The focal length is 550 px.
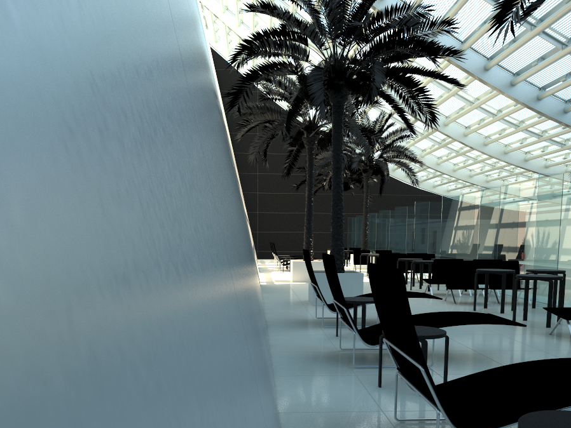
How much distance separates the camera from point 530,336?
7395mm

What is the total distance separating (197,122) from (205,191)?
0.51 m

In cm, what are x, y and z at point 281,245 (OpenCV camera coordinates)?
(-26, 205, 3603)

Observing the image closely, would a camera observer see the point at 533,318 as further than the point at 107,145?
Yes

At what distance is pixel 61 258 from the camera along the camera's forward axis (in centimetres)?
32

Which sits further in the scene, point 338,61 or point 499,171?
point 499,171

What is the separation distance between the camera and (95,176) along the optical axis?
45 cm

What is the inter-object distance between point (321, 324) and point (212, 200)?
6826mm

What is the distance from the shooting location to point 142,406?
0.40m

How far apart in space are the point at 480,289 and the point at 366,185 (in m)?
13.8

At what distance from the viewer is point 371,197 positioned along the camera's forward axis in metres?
33.7

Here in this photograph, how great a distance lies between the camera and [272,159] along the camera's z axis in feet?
119

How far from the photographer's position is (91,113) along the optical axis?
49cm

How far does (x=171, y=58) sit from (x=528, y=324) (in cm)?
840

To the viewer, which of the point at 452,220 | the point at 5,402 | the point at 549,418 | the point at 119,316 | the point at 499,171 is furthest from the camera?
the point at 499,171

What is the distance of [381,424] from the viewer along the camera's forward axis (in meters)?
3.75

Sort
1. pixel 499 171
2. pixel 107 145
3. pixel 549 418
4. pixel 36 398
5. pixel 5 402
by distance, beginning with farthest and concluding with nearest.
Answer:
pixel 499 171
pixel 549 418
pixel 107 145
pixel 36 398
pixel 5 402

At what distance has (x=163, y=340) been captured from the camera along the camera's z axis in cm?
54

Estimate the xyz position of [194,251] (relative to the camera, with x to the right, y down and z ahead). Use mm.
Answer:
(-164, 69, 1006)

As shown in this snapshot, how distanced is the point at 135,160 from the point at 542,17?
1639 cm

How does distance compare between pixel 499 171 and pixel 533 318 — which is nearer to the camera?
pixel 533 318

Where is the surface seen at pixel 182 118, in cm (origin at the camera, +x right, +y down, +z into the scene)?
(-26, -23, 144)

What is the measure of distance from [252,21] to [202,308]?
28.1 m
